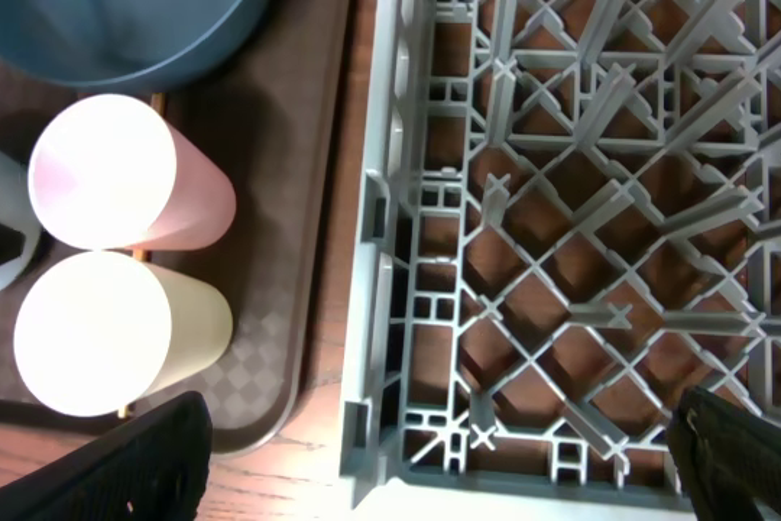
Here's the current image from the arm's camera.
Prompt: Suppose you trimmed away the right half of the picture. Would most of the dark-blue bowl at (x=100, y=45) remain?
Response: yes

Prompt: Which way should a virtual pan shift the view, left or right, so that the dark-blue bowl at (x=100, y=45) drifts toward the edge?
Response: right

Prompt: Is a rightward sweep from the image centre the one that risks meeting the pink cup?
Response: no

